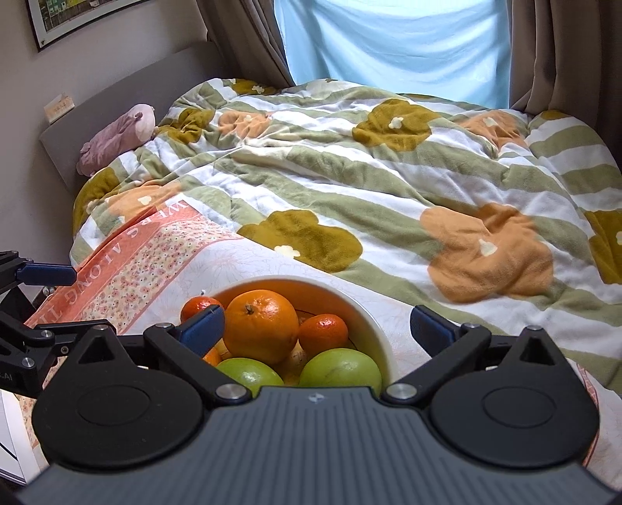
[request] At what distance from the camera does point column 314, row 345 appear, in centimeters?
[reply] It's 19.9 cm away.
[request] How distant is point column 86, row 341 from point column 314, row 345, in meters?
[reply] The distance is about 0.158 m.
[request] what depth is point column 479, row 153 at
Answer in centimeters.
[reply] I'd say 59.7 cm.
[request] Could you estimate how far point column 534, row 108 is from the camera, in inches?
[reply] Depth: 28.3 in.
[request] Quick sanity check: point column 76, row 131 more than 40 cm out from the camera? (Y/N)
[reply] Y
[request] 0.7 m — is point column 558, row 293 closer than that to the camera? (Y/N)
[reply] Y
